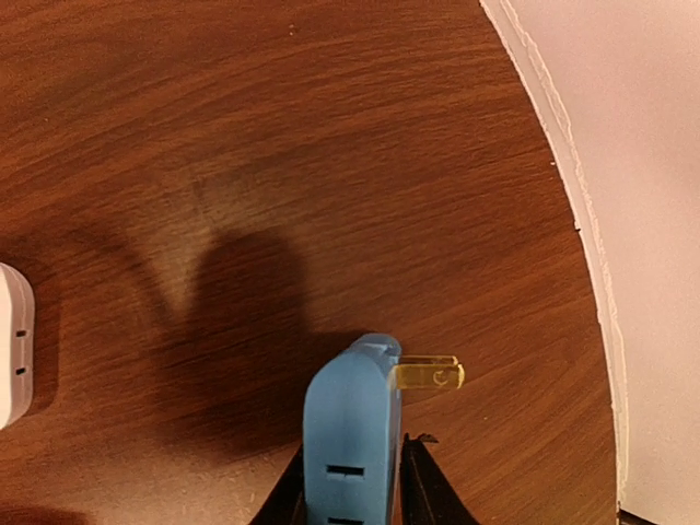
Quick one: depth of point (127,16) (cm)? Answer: Around 10.8 cm.
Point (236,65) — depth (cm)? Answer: The camera is 12.2 cm from point (236,65).
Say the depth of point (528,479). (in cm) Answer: That's 15.0 cm.
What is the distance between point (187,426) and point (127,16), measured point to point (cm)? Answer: Best guess: 15.9 cm.
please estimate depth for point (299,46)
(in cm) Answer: Roughly 13.0 cm.
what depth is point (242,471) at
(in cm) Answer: Roughly 11.2 cm.
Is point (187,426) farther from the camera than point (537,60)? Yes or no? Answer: no
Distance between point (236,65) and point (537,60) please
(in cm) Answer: Straight line: 19.2 cm.
